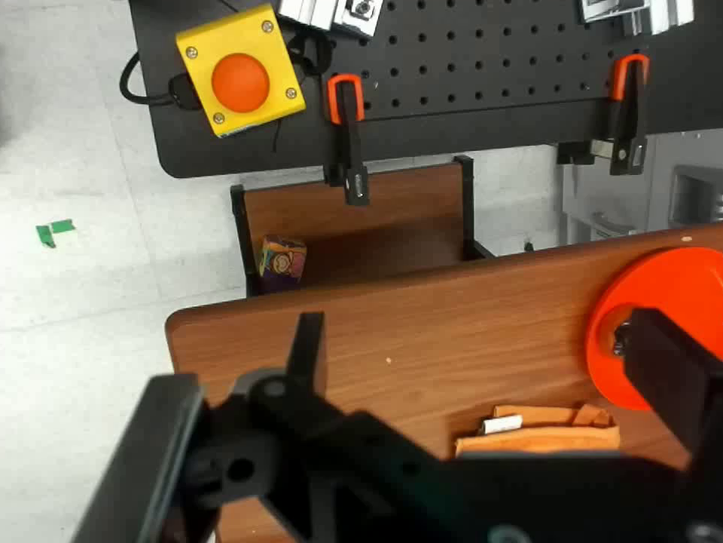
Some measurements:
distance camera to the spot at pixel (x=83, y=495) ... 55 inches
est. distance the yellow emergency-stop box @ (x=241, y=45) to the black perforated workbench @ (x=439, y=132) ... 7 inches
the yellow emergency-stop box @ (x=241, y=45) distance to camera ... 16 inches
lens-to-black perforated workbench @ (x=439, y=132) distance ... 20 inches
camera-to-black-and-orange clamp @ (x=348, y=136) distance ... 18 inches
